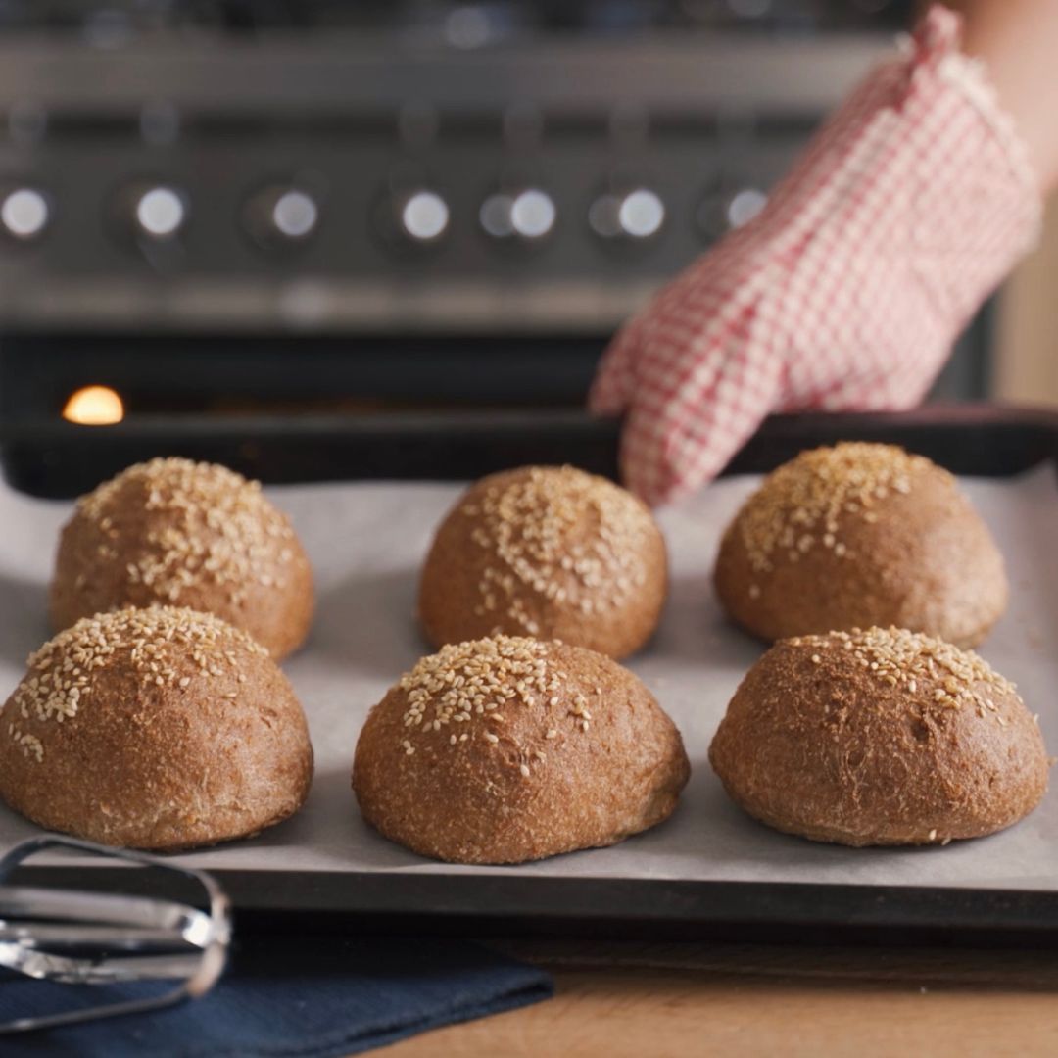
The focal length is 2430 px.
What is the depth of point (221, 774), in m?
0.729
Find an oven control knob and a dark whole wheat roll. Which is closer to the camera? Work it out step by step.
Oven control knob: pixel (518, 215), depth ≈ 131.1 cm
Dark whole wheat roll: pixel (881, 743), depth ≈ 73.0 cm
Comparison: 73.0 < 131.1
Closer to the camera: dark whole wheat roll
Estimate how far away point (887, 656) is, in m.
0.755
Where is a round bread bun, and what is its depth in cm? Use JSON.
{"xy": [517, 753], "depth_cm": 73.0}
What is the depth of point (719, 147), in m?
1.320
